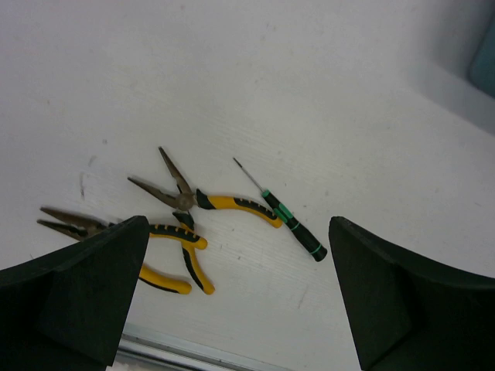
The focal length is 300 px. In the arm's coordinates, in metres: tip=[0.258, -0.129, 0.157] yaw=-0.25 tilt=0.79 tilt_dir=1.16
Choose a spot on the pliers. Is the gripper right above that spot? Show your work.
Pliers: pixel (174, 234)
Going straight down, the gripper lands at: (219, 188)
Error right in the picture ≈ -0.045 m
Error up in the picture ≈ -0.040 m
Picture right, in the arm's axes = (cos(yaw), sin(yaw)) = (cos(-0.25), sin(-0.25)) = (0.969, -0.247)
Picture up, in the arm's axes = (-sin(yaw), cos(yaw)) = (0.247, 0.969)
Move = error right × picture right + error up × picture up = -0.045 × (0.969, -0.247) + (-0.040) × (0.247, 0.969) = (-0.053, -0.028) m
New position = tip + move = (0.258, -0.129) + (-0.053, -0.028) = (0.205, -0.157) m
Length of the move = √((-0.053)² + (-0.028)²) = 0.060 m
Lined up (within 0.02 m)? 0.060 ≥ 0.02, so no
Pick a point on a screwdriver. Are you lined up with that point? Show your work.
Screwdriver: pixel (290, 220)
Going straight down, the gripper lands at: (219, 188)
Error right in the picture ≈ 0.074 m
Error up in the picture ≈ -0.036 m
Picture right, in the arm's axes = (cos(yaw), sin(yaw)) = (cos(-0.25), sin(-0.25)) = (0.969, -0.247)
Picture up, in the arm's axes = (-sin(yaw), cos(yaw)) = (0.247, 0.969)
Move = error right × picture right + error up × picture up = 0.074 × (0.969, -0.247) + (-0.036) × (0.247, 0.969) = (0.063, -0.053) m
New position = tip + move = (0.258, -0.129) + (0.063, -0.053) = (0.321, -0.182) m
Length of the move = √(0.063² + (-0.053)²) = 0.082 m
Lined up (within 0.02 m)? 0.082 ≥ 0.02, so no
